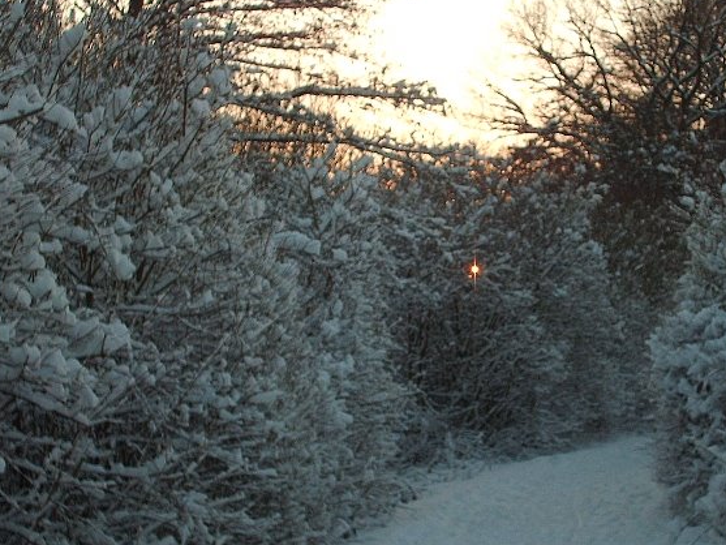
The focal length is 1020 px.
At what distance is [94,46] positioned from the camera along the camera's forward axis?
7887 millimetres

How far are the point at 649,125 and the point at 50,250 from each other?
1030 inches

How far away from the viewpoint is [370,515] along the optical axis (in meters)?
13.1

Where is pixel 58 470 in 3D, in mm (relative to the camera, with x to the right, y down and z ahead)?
(-1679, 1091, 5760)

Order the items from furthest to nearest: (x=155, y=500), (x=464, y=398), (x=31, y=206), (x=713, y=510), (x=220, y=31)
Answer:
(x=464, y=398) → (x=220, y=31) → (x=713, y=510) → (x=155, y=500) → (x=31, y=206)

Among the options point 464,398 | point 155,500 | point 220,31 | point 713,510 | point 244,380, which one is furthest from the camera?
point 464,398

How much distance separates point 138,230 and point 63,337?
80.3 inches

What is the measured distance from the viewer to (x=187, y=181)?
8.21 m

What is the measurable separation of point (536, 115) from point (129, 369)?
25.9 metres

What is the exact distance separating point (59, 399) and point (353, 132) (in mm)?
10772

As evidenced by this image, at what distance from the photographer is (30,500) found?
225 inches

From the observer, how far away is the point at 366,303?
1433 centimetres

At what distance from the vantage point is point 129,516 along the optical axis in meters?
6.83

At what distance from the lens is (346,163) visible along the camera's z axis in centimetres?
1586

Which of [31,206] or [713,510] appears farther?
[713,510]

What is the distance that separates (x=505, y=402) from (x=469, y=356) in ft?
4.15

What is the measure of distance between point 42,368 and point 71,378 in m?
0.15

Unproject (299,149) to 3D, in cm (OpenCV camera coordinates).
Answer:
(-96, -186, 1553)

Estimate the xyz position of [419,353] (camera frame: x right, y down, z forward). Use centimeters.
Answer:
(124, 179, 2242)

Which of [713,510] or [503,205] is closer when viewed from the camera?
[713,510]

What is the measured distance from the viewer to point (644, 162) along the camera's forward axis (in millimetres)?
29128

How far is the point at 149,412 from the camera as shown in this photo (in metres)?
6.93
